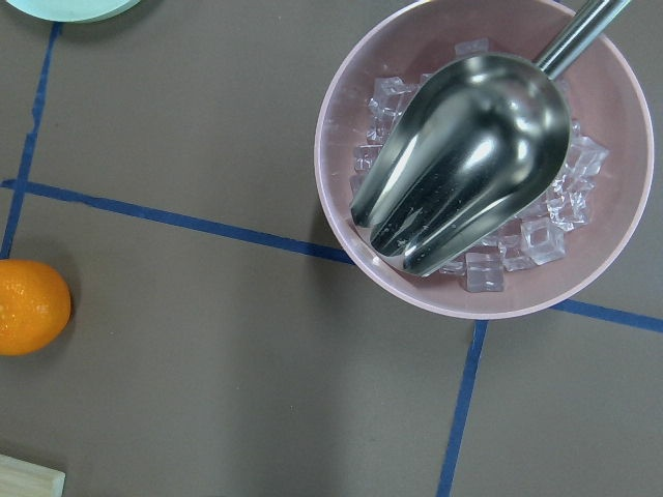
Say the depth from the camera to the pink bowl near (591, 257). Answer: About 29.9 cm.
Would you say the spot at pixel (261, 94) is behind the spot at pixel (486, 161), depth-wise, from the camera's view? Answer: Yes.
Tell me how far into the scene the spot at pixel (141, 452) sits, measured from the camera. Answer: About 40.1 cm.
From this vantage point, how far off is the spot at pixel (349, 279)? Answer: About 39.0 cm.
